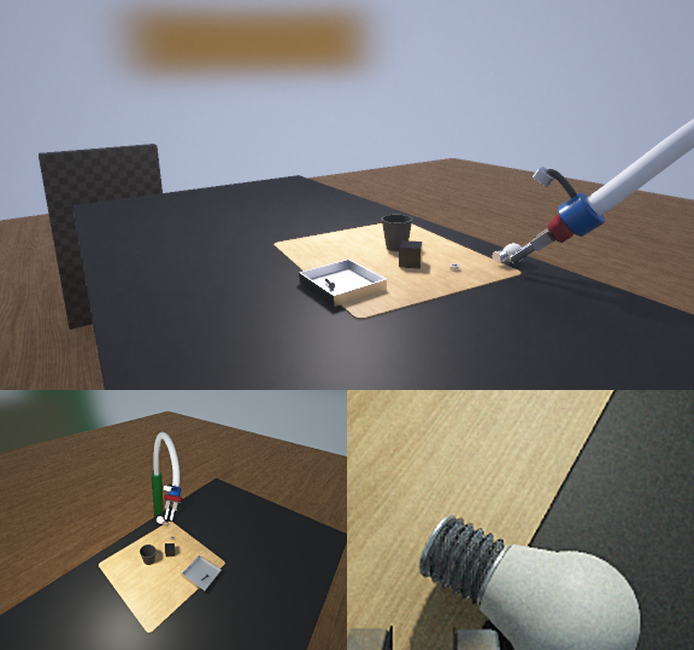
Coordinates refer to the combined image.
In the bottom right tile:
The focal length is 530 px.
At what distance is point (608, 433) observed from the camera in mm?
251

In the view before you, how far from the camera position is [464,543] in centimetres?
18.4

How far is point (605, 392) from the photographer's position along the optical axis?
0.259m

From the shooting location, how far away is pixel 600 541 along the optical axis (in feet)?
0.741

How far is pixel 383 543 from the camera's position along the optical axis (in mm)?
215
